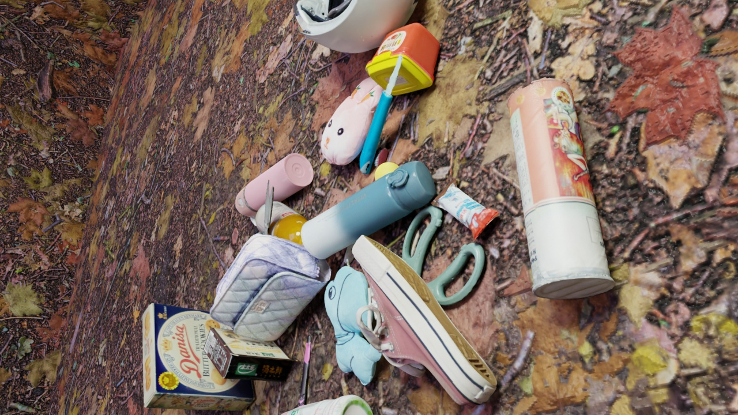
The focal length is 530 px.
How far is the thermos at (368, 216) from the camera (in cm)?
74.3
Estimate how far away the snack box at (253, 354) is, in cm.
86.8
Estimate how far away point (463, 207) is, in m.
0.630
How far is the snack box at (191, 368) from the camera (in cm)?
94.1
